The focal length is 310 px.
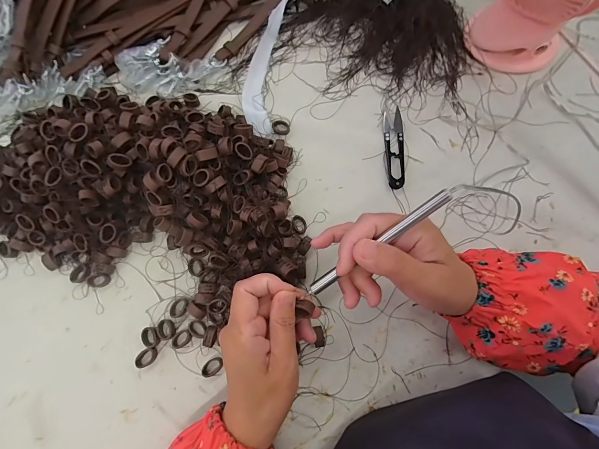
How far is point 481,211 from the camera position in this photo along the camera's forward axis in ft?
1.149

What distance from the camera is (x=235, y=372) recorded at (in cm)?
23.2

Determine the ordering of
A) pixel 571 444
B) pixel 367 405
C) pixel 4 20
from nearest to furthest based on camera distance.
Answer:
pixel 571 444
pixel 367 405
pixel 4 20

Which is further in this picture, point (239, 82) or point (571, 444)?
point (239, 82)

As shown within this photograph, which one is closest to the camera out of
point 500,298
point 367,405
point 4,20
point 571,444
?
point 571,444

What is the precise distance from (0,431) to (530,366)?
0.506 m

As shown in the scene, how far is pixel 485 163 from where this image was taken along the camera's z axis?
1.180ft

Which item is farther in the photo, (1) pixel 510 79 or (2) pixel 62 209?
(1) pixel 510 79

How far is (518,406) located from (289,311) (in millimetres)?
179

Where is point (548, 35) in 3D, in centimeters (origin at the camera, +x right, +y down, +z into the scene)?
(27.7, -21.1, 34.1)

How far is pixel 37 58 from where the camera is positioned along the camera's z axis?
36.3cm

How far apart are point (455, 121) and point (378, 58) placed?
12.7 centimetres

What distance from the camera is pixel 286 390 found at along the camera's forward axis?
233mm

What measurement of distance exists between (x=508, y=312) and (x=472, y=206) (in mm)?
147

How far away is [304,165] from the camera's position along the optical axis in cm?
36.7

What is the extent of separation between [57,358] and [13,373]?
46 millimetres

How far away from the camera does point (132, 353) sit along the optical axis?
0.317m

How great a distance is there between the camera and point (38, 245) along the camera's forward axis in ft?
1.083

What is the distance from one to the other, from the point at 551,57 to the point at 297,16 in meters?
0.325

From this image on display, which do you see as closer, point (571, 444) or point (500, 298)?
point (571, 444)

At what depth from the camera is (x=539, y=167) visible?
35.5 centimetres

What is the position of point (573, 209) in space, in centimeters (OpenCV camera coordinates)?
(30.5, -1.6, 34.1)

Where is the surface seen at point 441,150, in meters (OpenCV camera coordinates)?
(0.170, -0.089, 0.366)
